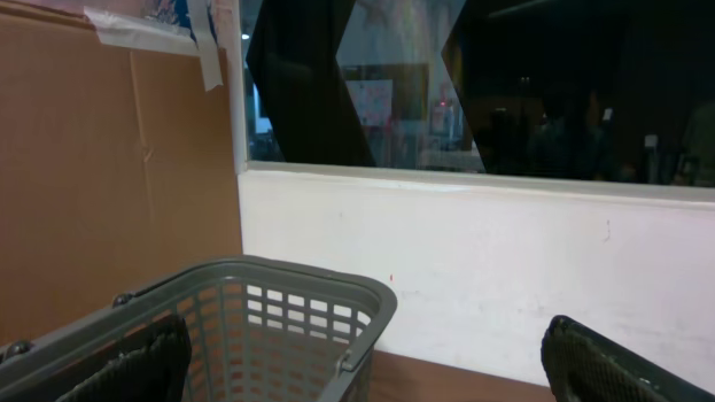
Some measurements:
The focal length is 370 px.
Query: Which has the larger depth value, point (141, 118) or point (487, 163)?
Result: point (487, 163)
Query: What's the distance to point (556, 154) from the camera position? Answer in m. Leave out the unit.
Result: 0.622
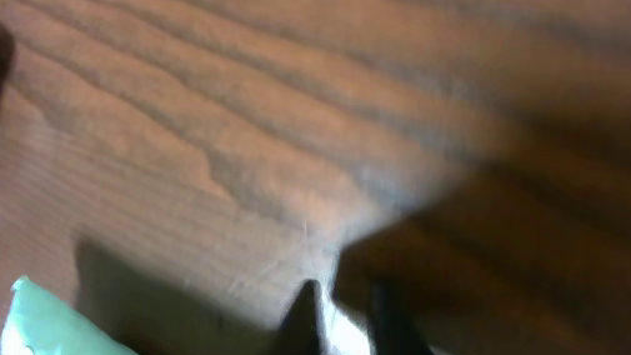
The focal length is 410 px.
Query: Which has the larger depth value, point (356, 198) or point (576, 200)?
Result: point (356, 198)
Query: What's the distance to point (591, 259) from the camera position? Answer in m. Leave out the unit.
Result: 0.078
